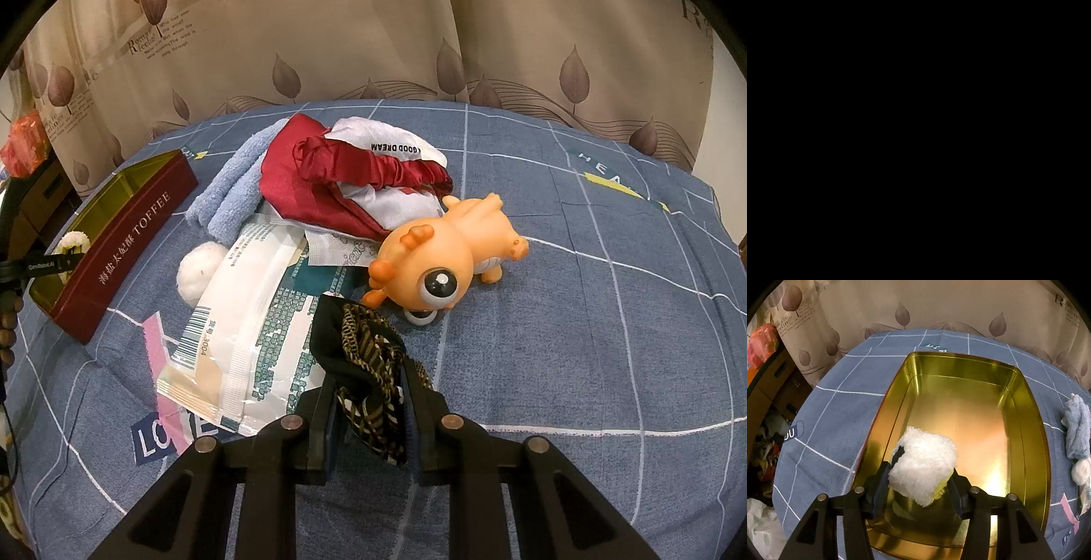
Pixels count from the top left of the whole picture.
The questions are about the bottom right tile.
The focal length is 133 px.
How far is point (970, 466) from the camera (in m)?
0.134
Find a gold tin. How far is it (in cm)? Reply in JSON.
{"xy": [1024, 418], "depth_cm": 13.2}
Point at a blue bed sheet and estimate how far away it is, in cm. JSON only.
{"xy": [841, 409], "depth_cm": 20.2}
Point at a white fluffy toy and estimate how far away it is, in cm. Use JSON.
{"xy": [923, 465], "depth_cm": 9.0}
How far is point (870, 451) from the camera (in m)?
0.113
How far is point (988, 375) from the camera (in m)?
0.179
